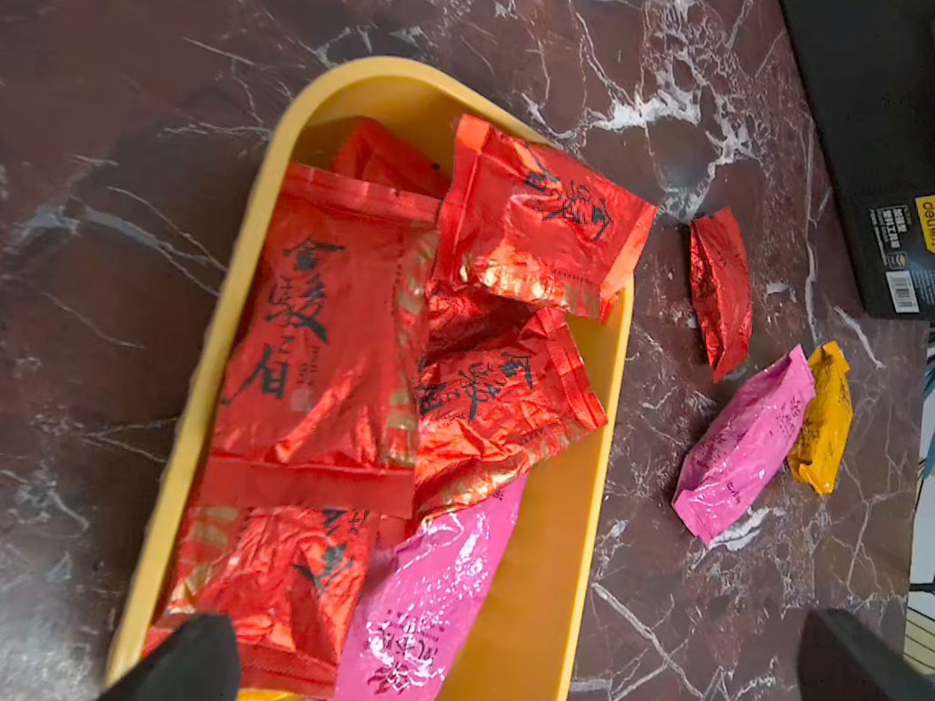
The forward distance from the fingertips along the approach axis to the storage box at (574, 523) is 4.8 inches.
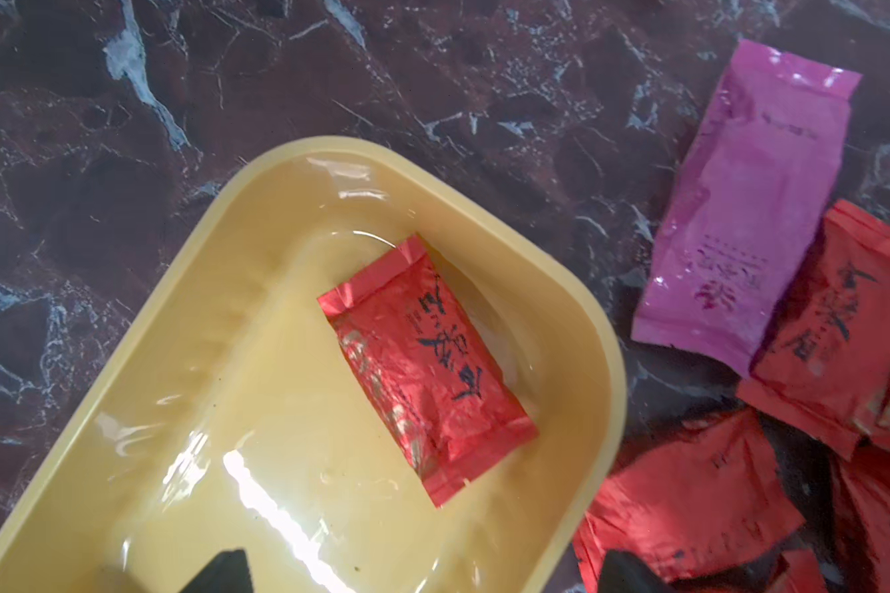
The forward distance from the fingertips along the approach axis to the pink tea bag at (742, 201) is 5.3 inches.
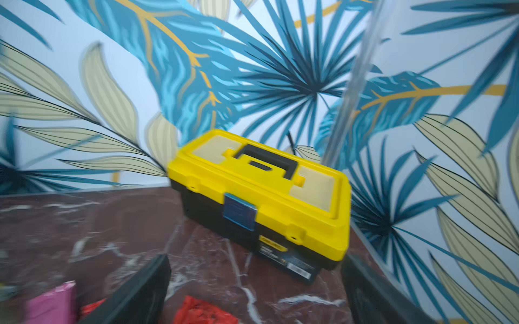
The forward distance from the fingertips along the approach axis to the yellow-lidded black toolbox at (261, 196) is 7.3 inches.
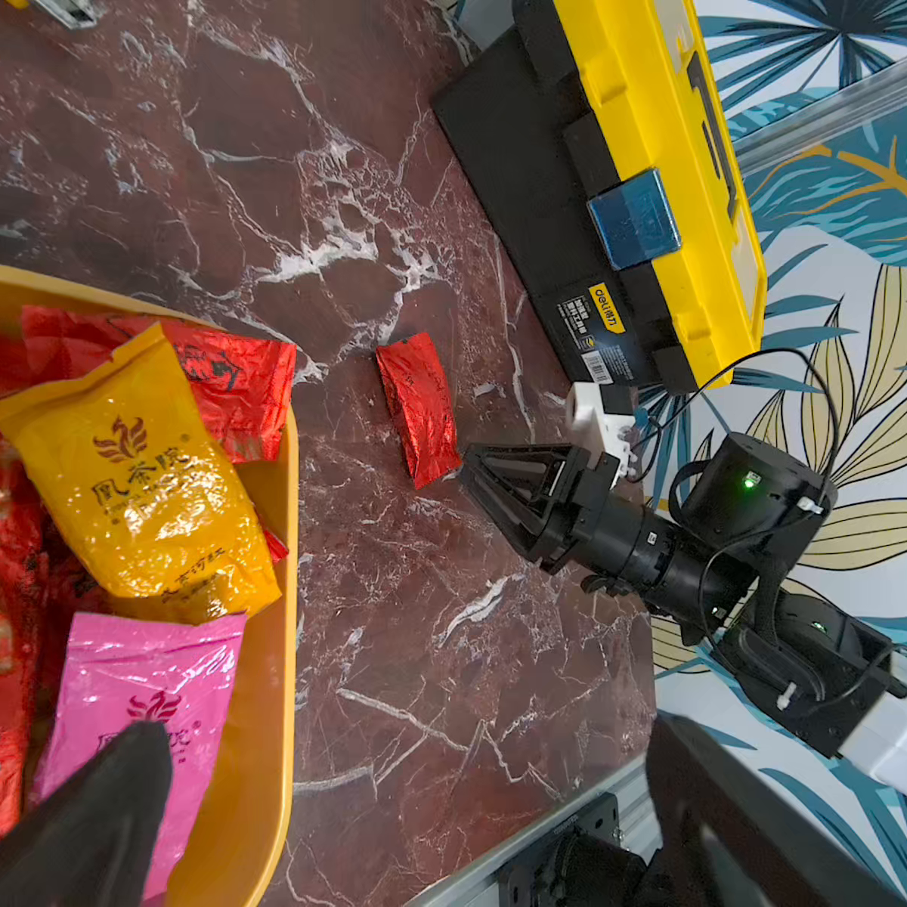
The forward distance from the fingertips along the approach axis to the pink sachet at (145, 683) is 2.2 inches.
